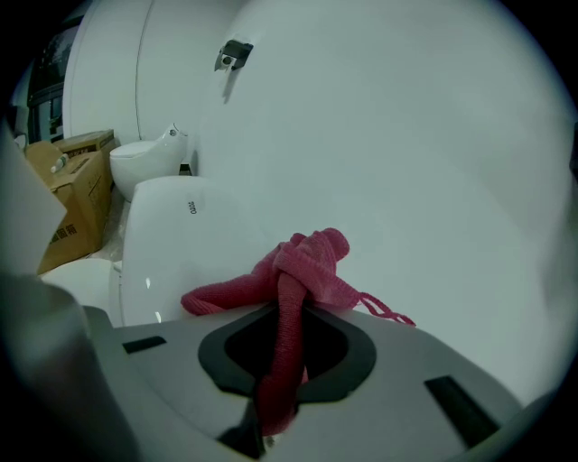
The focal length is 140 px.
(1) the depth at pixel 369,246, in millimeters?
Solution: 196 mm.
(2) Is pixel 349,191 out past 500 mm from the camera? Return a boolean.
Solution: False
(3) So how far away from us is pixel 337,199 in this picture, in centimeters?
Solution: 22.4 cm.
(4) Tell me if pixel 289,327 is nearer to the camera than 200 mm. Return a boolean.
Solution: True
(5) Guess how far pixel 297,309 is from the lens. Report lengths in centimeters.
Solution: 9.2 cm.
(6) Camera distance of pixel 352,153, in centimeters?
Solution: 18.9 cm.
